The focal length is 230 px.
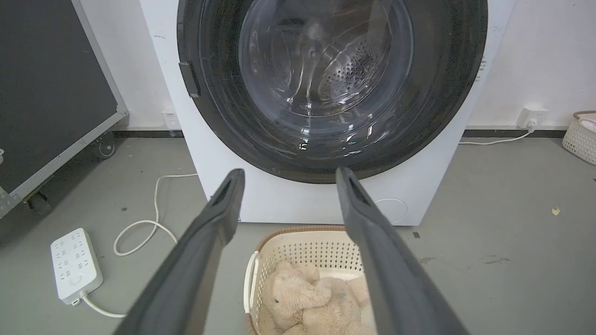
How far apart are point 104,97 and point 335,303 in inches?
47.50

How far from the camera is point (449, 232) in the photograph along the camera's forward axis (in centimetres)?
67.0

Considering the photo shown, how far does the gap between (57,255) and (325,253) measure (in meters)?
0.769

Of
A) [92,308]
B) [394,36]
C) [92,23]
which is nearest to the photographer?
[394,36]

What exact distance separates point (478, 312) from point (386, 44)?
0.620 metres

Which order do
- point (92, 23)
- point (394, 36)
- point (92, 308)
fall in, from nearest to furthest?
point (394, 36) → point (92, 308) → point (92, 23)

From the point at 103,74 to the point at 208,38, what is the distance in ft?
3.064

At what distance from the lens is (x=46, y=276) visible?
610mm

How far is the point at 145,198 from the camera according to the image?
2.769ft

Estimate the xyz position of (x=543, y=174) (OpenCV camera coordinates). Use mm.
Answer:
(970, 47, 836)

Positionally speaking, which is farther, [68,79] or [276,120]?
[68,79]

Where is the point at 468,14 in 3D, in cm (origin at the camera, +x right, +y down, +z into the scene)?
(25.2, -21.6, 31.5)

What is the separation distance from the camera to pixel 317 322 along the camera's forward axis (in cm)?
41.8

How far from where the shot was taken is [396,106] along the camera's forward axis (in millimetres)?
427

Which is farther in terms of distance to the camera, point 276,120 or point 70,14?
point 70,14

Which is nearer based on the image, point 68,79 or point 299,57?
point 299,57

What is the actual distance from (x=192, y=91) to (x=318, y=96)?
24.5cm

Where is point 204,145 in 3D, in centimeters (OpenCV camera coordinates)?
(-20.8, -3.7, 52.7)

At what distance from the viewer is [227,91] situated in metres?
0.432

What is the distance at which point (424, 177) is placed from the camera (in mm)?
545

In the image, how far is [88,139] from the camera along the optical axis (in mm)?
916

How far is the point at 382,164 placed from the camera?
47.1cm

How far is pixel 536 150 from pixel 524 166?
170 millimetres
